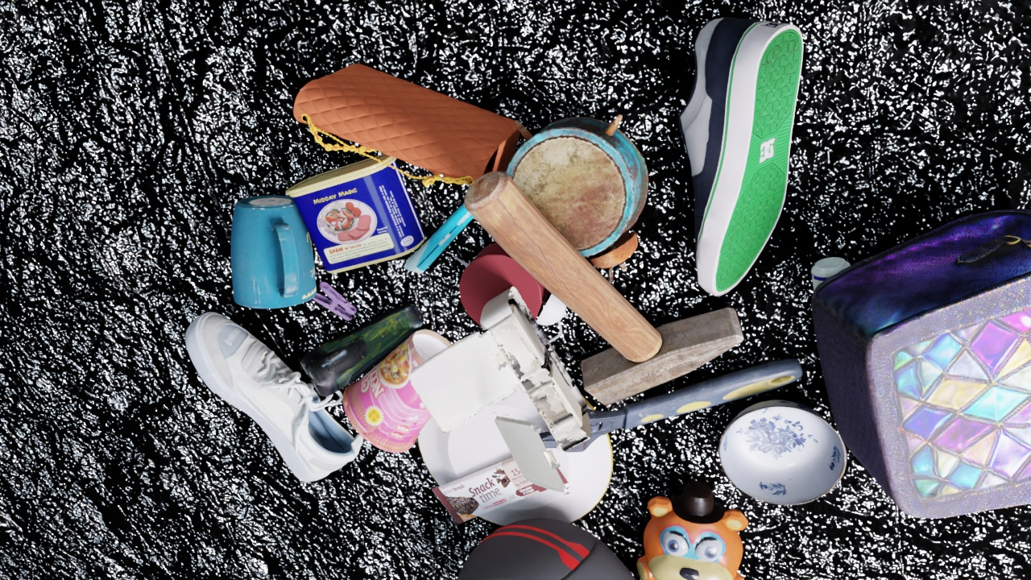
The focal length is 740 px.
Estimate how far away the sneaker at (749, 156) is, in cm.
62.1
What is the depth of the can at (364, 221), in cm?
73.8
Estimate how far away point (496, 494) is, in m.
0.826
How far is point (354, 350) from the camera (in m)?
0.775
